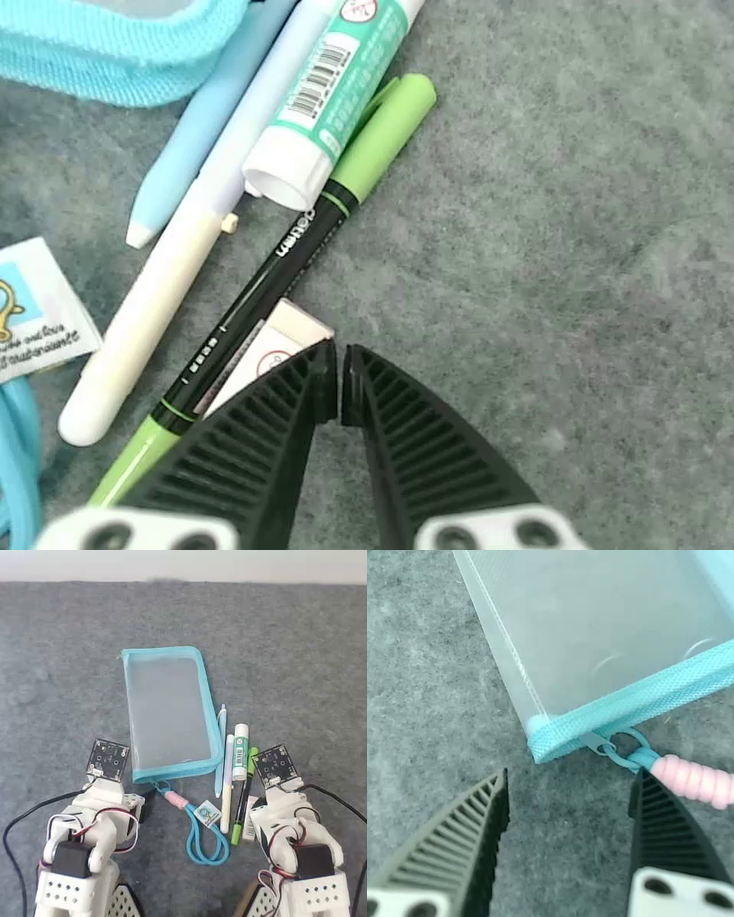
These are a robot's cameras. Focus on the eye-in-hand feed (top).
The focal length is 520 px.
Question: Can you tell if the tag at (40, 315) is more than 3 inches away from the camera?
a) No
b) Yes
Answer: b

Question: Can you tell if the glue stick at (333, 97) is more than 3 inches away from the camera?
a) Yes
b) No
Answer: a

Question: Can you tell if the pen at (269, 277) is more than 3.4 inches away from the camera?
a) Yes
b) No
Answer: a

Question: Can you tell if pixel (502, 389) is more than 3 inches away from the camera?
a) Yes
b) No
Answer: a

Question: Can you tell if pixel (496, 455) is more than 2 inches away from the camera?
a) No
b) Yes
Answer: b

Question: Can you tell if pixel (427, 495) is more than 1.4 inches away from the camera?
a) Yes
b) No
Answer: a

